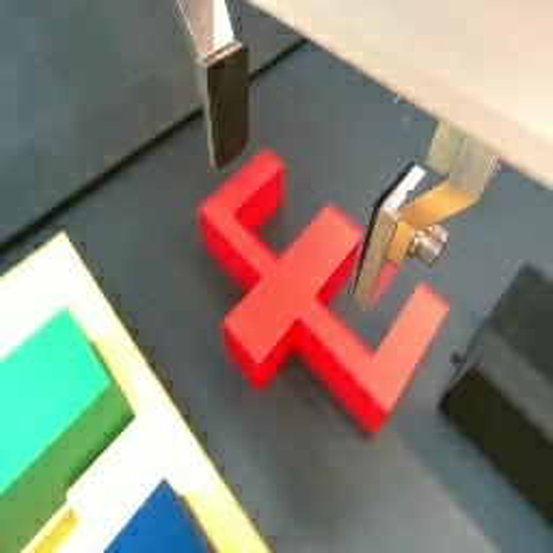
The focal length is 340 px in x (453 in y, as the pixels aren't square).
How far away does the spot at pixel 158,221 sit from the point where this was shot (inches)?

I'd say 10.6 inches.

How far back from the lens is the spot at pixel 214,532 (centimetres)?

Estimated at 12.9 centimetres.

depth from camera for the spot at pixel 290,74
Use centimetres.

Roughly 36.1 centimetres.

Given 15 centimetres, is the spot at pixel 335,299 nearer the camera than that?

no

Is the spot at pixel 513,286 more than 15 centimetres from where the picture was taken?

yes

